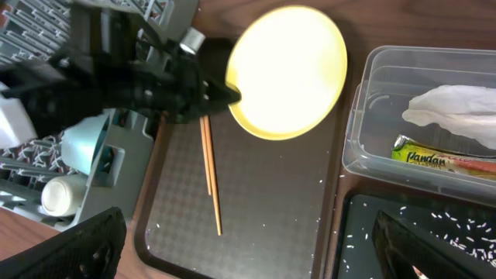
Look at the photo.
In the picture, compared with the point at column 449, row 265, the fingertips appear higher.
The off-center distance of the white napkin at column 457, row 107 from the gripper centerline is 25.1 cm to the right.
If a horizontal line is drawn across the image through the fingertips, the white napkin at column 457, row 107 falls above it.
